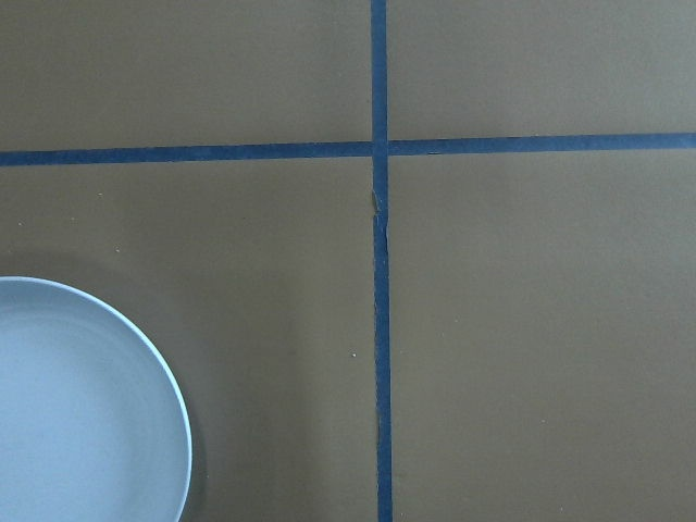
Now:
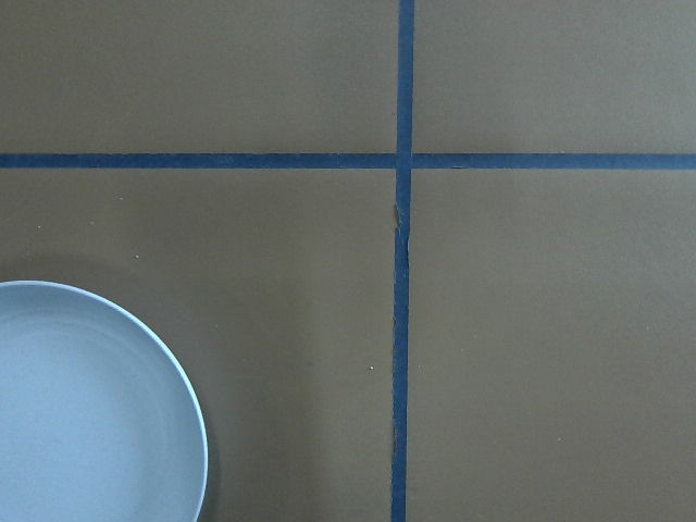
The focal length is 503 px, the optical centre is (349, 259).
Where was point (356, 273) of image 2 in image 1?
[335, 261]
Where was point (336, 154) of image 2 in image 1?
[313, 144]
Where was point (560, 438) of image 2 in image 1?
[544, 421]
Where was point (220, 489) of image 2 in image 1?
[206, 481]
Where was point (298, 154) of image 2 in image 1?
[275, 145]
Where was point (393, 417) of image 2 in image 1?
[376, 404]
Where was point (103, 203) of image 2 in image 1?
[83, 199]
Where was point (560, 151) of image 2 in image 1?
[535, 134]
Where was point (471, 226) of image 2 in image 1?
[449, 211]
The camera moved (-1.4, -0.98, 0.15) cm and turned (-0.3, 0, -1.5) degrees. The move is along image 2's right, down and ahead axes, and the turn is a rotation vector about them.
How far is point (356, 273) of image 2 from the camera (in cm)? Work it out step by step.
Same point in image 1: (335, 261)
Lens distortion: small
Without the rotation = (335, 261) rotated by (0.3, 0, 1.5) degrees = (335, 258)
Disparity in x = 335 - 356 = -21 px
Pixels from centre = 335 - 349 = -14 px
Depth = (focal length * move right - pixels from centre * move ahead) / disparity = (503 * (-1.4) - (-14) * 0.15) / (-21) = (-704.2 - (-2.1)) / (-21) = -702.1 / (-21) = 33.4 cm
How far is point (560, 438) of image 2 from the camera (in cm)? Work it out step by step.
Same point in image 1: (544, 421)
Lens distortion: small
Without the rotation = (544, 421) rotated by (0.3, 0, 1.5) degrees = (539, 423)
Disparity in x = 539 - 560 = -21 px
Pixels from centre = 539 - 349 = 190 px
Depth = (focal length * move right - pixels from centre * move ahead) / disparity = (503 * (-1.4) - 190 * 0.15) / (-21) = (-704.2 - 28.5) / (-21) = -732.7 / (-21) = 34.9 cm
